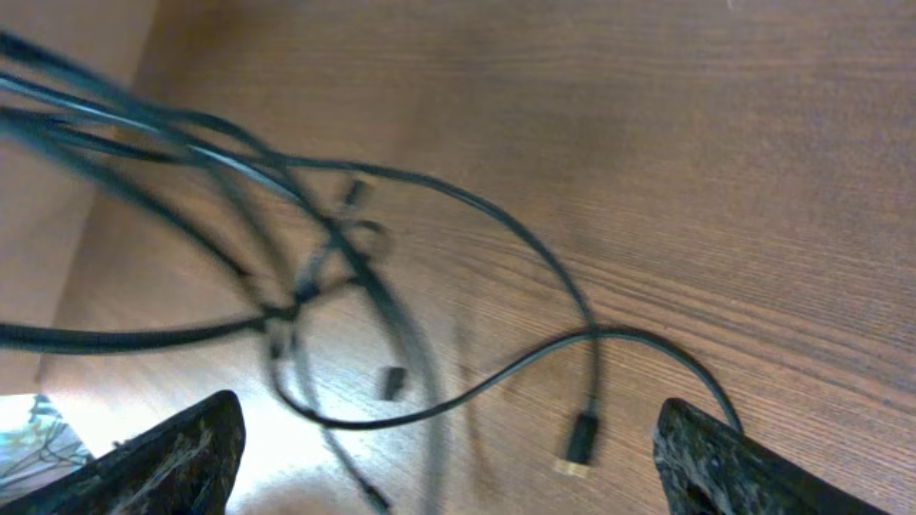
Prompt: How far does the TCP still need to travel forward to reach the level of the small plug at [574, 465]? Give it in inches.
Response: 5.7

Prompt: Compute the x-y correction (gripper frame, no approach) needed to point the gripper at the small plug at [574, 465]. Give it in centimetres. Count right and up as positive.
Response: [7.7, -17.6]

